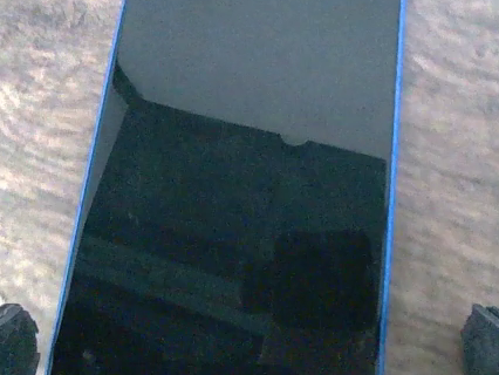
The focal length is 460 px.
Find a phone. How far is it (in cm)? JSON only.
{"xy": [221, 325], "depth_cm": 9.8}
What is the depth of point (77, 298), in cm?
10.3
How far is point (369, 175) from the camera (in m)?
0.10
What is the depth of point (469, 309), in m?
0.10
